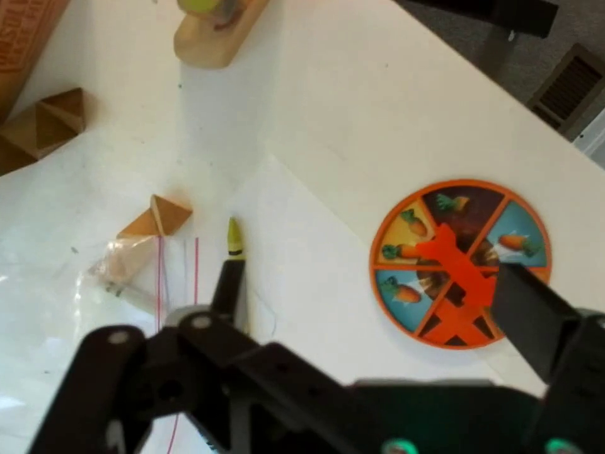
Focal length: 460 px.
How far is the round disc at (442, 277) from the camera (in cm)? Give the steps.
Real size ≈ 9.6 cm
Edges: (400, 329), (514, 192)
Apparent size = √((514 − 400)² + (329 − 192)²) = 178 px
Distance from the camera = focal length × real size ÷ apparent size = 460 × 9.6 ÷ 178 = 24.8 cm
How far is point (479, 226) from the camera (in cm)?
24.8
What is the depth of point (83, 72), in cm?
25.5
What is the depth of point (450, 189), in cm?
24.6
